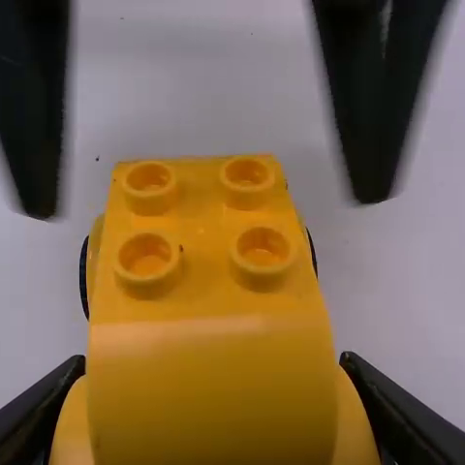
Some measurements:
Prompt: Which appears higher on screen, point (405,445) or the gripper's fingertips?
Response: The gripper's fingertips

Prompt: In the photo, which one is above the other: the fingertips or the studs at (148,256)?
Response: The studs at (148,256)

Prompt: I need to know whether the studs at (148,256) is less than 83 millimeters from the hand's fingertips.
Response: Yes

